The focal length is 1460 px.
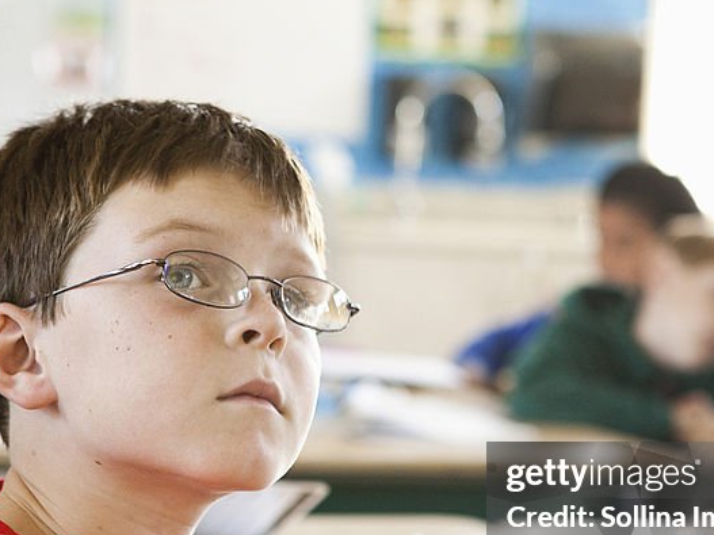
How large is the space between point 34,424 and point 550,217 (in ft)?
16.6

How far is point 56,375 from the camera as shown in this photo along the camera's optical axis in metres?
0.86

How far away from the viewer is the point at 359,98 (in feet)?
19.0

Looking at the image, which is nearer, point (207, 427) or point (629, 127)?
point (207, 427)

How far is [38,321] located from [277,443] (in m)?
0.17

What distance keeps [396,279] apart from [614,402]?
8.33 ft

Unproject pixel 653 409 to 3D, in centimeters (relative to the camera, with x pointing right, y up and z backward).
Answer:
(57, -27, -279)

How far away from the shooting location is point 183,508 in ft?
2.89

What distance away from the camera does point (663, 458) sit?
1435 mm

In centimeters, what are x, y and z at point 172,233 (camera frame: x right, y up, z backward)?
(-11, 2, -84)

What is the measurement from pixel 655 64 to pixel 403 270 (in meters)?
1.48

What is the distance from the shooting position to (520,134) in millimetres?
5861

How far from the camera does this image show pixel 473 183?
587 centimetres

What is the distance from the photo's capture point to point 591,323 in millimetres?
3065

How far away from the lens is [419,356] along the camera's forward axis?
534cm

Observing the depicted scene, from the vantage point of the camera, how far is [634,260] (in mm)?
3537

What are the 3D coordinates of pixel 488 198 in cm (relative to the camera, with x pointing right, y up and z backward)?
(52, 27, -580)

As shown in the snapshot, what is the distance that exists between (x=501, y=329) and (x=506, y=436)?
4.12 feet

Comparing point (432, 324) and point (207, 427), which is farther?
point (432, 324)

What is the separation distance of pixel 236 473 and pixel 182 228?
15 cm

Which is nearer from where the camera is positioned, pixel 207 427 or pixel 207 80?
pixel 207 427
